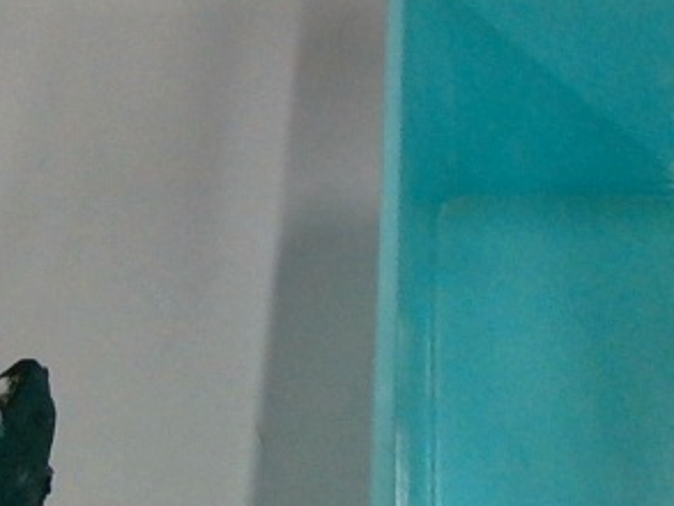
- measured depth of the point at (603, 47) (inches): 9.3
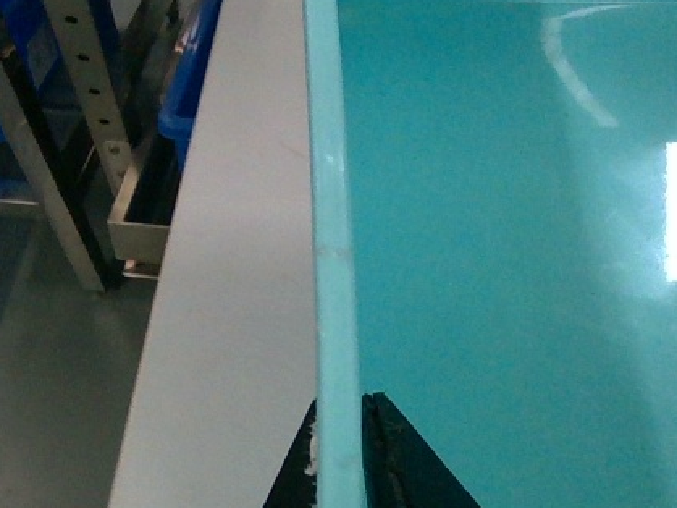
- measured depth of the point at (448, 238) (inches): 6.7
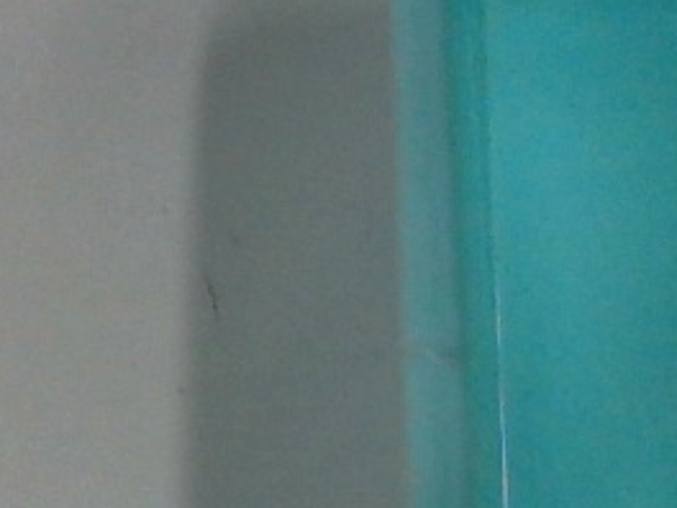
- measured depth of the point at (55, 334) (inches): 6.9
